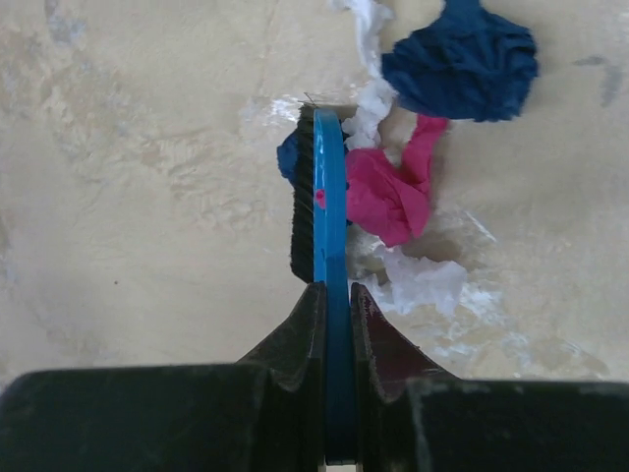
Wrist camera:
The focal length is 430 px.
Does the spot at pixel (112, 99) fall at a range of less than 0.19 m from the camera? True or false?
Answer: false
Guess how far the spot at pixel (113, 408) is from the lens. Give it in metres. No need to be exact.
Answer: From the lens, the spot at pixel (113, 408) is about 0.03 m away.
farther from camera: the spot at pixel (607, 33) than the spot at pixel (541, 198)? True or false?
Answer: false
